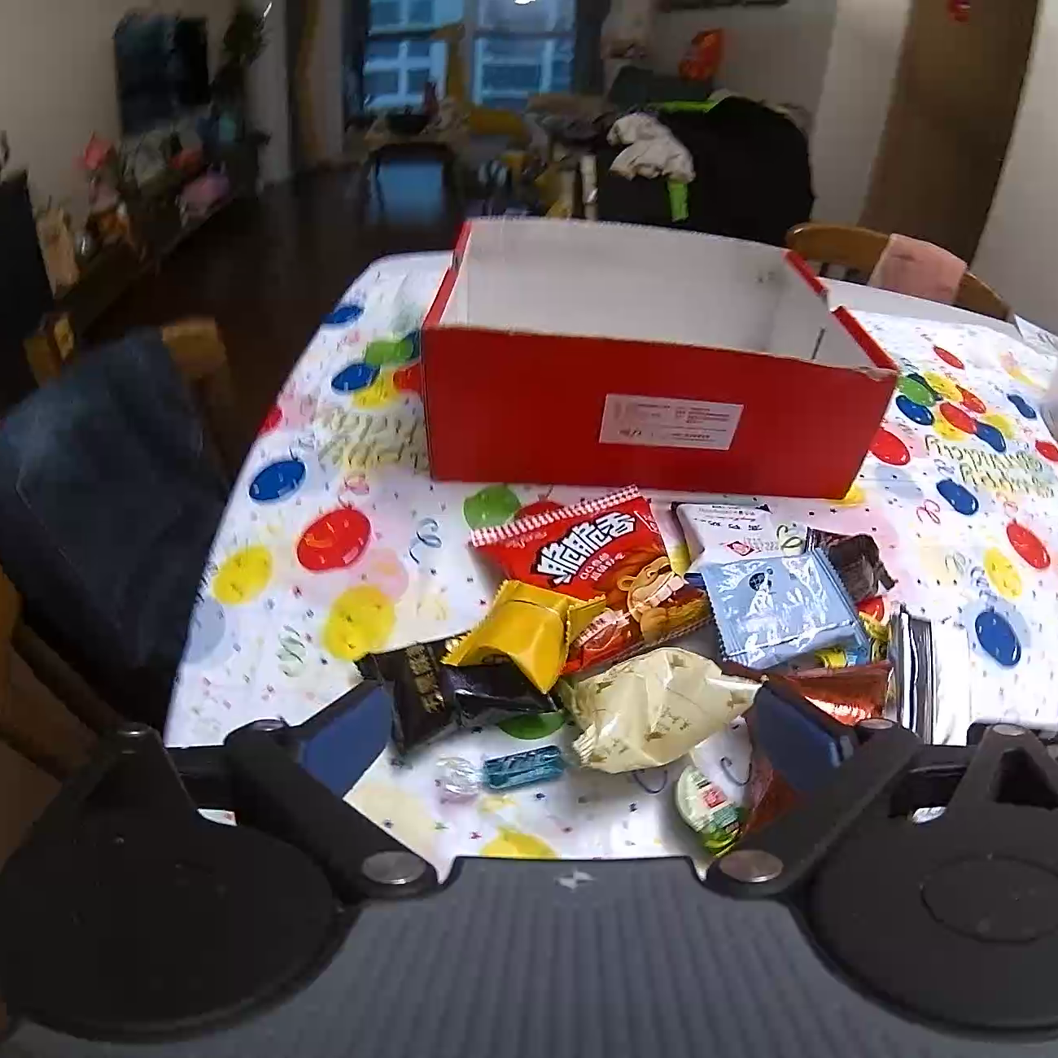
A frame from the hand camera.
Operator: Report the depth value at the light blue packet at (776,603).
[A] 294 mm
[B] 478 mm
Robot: [A]
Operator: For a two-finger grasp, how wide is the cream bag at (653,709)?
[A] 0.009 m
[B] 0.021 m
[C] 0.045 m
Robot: [C]
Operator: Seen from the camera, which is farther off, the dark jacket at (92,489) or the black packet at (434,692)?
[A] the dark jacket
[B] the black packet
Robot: [A]
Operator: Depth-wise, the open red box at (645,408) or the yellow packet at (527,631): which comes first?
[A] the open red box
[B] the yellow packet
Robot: [B]
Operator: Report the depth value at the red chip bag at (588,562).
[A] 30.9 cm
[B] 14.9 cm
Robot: [A]
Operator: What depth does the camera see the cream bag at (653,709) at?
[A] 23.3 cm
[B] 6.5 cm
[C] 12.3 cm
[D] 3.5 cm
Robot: [A]
